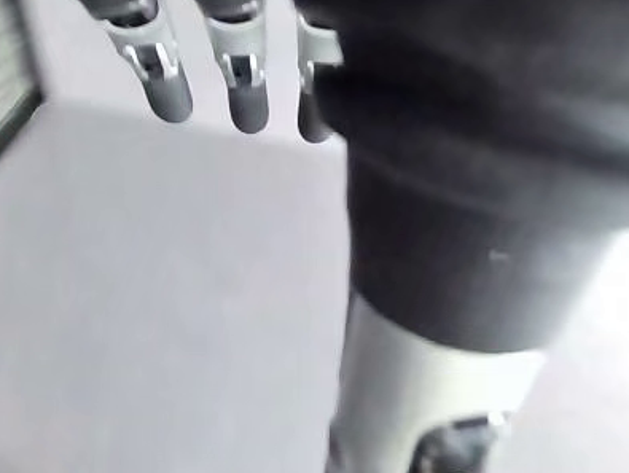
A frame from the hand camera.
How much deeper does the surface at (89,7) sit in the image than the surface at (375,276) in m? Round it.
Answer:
0.03 metres
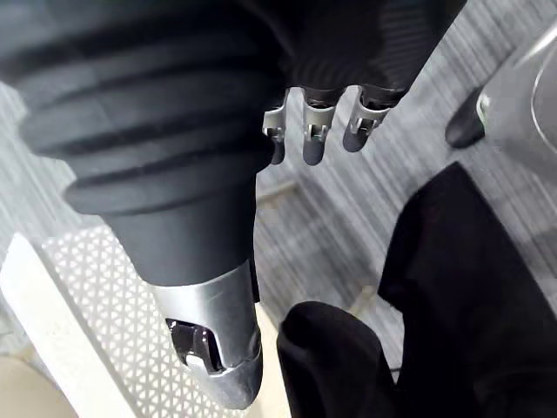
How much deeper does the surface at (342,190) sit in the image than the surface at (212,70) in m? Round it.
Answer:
0.59 metres
